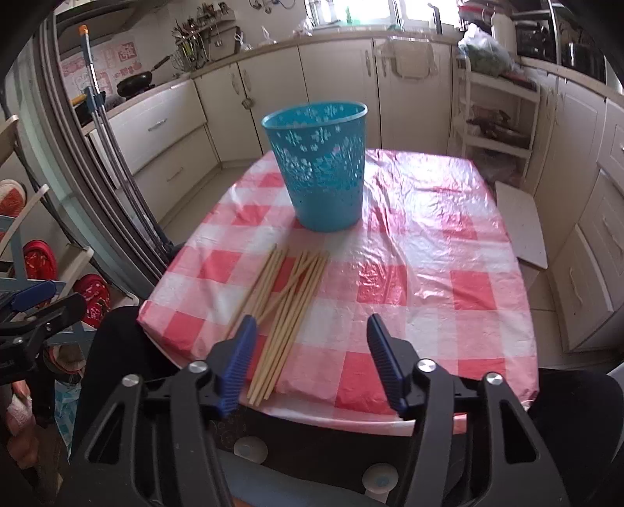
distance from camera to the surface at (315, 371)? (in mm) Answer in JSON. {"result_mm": 204}
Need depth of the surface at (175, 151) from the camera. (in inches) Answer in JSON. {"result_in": 45.1}
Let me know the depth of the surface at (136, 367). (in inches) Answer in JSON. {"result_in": 8.8}
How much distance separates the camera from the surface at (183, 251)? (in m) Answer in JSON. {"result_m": 0.356}
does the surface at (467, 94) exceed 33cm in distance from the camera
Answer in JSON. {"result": true}
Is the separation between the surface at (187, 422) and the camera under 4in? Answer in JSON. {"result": true}
